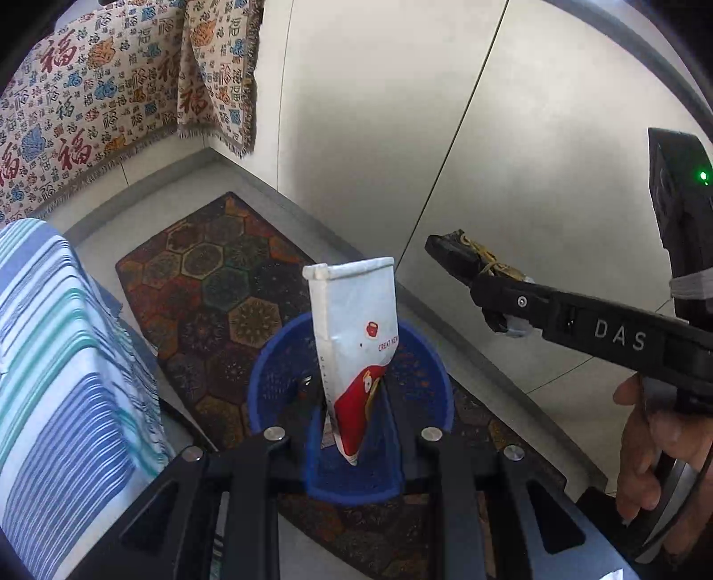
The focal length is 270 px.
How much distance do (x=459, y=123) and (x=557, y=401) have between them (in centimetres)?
55.0

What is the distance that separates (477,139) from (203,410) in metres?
0.621

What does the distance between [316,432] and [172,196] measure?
93.3 cm

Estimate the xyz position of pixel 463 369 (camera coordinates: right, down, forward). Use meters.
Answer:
(0.251, 0.143, 0.565)

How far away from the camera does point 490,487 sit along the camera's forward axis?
61 millimetres

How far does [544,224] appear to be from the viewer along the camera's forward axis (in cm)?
28.8

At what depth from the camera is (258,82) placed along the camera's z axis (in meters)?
0.469

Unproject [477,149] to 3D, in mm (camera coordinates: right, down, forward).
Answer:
(170, -210, 296)

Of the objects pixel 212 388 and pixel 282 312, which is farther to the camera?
pixel 282 312

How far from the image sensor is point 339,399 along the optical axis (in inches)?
3.87

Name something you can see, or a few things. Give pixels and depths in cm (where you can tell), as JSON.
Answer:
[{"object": "blue mesh trash basket", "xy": [268, 379]}, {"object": "hexagon-patterned rug", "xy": [210, 277], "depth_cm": 56.4}]

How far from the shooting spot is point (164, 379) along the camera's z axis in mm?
424

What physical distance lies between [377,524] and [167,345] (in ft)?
1.750

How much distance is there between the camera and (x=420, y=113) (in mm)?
315

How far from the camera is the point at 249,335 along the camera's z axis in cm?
51.0

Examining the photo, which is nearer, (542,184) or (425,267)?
(542,184)

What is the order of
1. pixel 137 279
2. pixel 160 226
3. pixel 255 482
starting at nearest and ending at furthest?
pixel 255 482 → pixel 137 279 → pixel 160 226

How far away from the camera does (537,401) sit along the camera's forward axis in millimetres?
469
